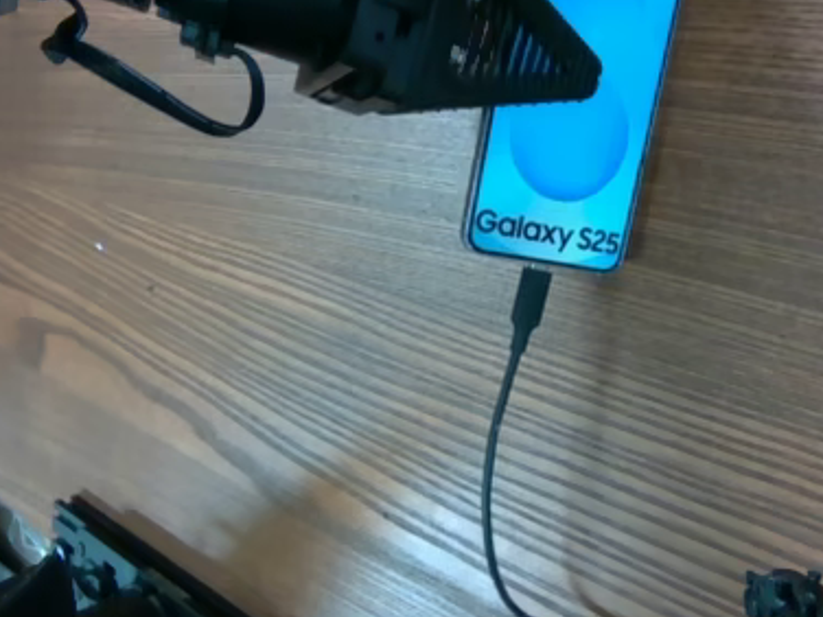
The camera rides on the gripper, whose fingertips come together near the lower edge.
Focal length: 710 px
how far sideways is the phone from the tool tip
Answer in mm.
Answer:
right 58
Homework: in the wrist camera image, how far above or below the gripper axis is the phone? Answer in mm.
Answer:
up 21
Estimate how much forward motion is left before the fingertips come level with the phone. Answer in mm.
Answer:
223
